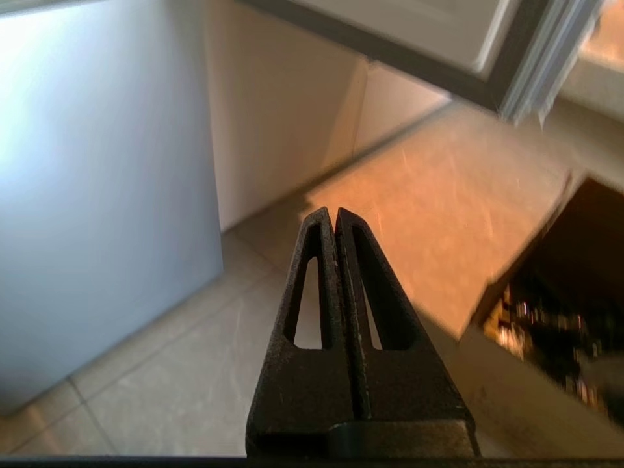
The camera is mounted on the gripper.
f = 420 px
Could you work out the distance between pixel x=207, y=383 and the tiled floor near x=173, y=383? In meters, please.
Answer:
0.080 meters
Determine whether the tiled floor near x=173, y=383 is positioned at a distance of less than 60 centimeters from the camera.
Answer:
No
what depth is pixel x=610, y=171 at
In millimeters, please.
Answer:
1684 millimeters
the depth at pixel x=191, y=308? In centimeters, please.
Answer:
112.0 centimeters
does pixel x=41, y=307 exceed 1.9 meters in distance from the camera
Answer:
No
